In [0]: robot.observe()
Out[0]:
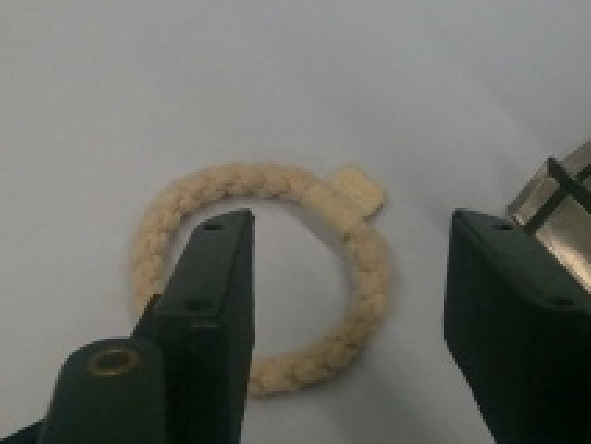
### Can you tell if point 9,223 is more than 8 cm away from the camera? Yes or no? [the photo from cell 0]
Yes.

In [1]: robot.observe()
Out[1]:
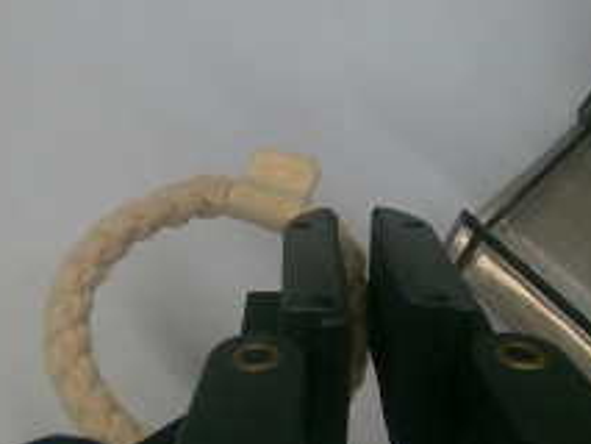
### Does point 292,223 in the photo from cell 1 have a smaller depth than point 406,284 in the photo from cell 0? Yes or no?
Yes.

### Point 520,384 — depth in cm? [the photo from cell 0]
7.3

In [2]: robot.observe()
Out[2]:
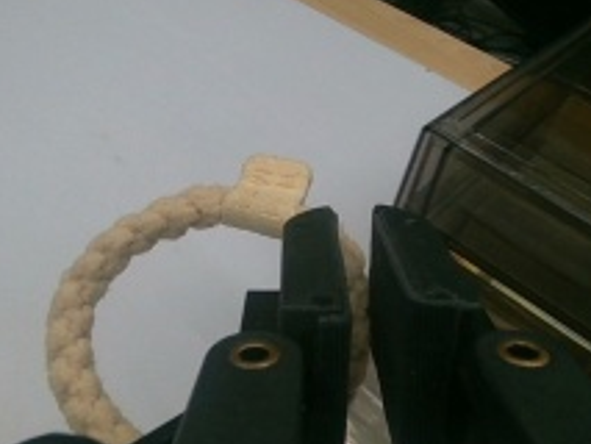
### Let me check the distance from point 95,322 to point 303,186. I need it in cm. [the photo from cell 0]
5.7

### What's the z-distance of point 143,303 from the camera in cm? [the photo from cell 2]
23.7

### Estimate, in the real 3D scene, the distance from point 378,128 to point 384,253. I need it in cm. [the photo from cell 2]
26.6

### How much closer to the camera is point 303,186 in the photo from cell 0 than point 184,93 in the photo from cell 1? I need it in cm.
4.4

